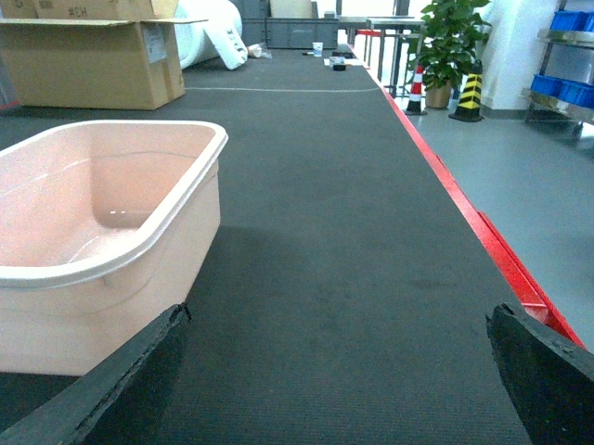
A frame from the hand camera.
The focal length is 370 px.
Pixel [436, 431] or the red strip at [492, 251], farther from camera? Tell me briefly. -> The red strip at [492, 251] sits farther back.
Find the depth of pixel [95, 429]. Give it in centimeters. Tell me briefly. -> The camera is 6.6 centimetres from pixel [95, 429].
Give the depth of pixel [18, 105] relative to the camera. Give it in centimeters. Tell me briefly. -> Somewhere near 122.9 centimetres.
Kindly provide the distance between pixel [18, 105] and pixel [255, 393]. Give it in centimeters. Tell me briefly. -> They're about 139.7 centimetres apart.
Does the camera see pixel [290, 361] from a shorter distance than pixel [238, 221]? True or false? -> true
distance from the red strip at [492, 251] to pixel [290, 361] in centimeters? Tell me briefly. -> Just about 32.9 centimetres.
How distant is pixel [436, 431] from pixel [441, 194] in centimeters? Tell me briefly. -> Roughly 46.2 centimetres in a straight line.
